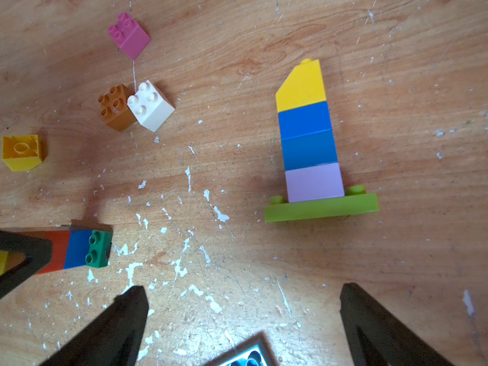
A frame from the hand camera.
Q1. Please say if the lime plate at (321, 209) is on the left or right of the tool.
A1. right

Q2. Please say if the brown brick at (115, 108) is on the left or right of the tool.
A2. left

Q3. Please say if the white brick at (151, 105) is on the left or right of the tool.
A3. left

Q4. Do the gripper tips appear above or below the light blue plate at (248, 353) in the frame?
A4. above

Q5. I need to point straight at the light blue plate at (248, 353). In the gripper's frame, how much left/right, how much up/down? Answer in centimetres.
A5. right 0.3, down 7.4

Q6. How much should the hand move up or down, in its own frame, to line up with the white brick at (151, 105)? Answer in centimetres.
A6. up 5.9

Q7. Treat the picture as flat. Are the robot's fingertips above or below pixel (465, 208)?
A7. below

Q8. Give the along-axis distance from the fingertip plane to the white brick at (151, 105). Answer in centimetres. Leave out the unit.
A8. 14.0

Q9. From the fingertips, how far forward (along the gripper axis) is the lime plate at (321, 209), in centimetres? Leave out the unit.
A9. 3.9

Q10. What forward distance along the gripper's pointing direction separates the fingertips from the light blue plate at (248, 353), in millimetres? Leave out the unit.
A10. 13

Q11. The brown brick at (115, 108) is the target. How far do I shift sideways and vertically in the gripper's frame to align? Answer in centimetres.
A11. left 12.9, up 5.5

